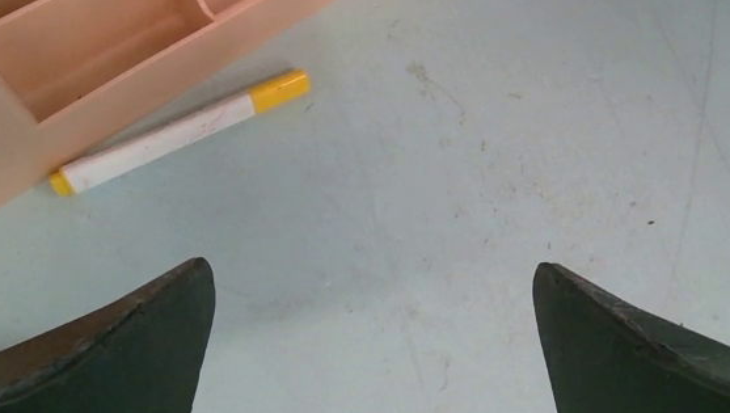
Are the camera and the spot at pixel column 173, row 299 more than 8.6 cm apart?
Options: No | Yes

Yes

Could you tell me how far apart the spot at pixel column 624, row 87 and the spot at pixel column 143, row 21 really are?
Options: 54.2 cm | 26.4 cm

26.4 cm

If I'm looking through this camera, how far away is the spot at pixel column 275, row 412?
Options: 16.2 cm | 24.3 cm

24.3 cm

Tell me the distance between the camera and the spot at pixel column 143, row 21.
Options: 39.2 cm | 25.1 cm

25.1 cm

